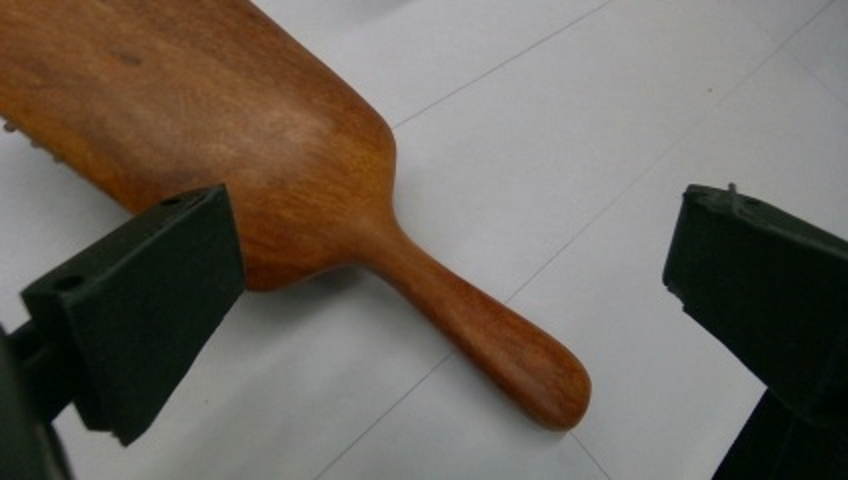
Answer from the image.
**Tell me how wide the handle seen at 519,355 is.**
2.2 centimetres

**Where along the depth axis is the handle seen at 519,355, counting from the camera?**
15.5 centimetres

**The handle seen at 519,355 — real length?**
9.8 centimetres

